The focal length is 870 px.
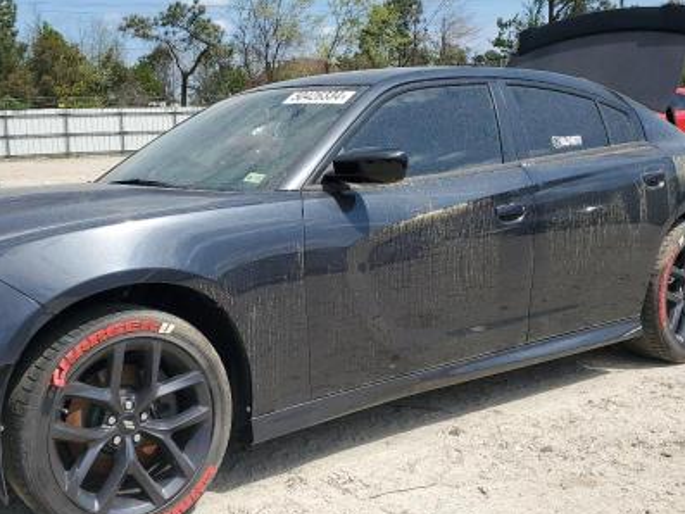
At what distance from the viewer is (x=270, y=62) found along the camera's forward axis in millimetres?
53405

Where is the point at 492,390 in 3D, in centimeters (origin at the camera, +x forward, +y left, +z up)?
(430, -73, -65)

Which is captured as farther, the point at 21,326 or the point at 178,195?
the point at 178,195

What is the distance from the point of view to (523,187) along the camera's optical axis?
12.6 ft

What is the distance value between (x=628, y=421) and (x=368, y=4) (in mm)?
50778

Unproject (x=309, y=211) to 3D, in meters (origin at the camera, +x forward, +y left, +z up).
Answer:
(3.15, 0.12, 0.17)

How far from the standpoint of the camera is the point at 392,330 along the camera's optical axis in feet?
11.0

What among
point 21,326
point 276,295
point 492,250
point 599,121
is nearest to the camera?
point 21,326

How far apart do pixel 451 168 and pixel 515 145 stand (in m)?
0.44

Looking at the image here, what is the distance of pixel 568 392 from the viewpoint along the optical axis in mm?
4272

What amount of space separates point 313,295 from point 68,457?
1.00m

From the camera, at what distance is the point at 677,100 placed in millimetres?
9082

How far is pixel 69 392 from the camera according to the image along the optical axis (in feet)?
8.57

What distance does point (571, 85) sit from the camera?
444 cm

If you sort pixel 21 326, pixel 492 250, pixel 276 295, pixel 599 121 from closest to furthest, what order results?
pixel 21 326 → pixel 276 295 → pixel 492 250 → pixel 599 121

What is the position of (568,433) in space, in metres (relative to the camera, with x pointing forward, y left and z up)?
(3.72, -0.94, -0.74)

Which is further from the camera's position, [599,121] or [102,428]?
[599,121]

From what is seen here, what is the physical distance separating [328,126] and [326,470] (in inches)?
52.5

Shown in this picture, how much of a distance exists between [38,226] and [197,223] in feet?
1.71

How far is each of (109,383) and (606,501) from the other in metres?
1.75

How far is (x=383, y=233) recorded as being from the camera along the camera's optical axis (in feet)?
10.8

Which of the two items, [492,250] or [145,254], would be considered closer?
[145,254]

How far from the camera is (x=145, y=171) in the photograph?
3.78 m
